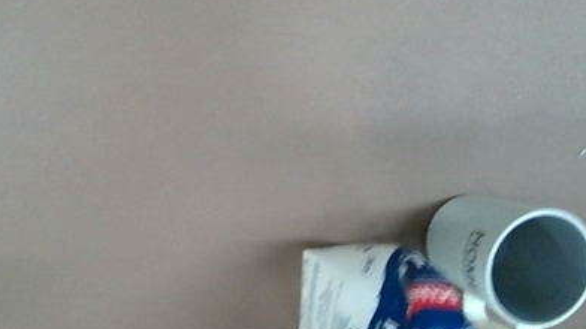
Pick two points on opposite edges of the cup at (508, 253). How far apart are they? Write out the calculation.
True size: about 11.5 cm
Edges: (454, 199), (569, 315)
Size in pixels = sqrt((569 - 454)^2 + (315 - 199)^2) = 163 px
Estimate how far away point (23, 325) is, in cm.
44.7
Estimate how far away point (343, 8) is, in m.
0.45
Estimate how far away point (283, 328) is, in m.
0.47
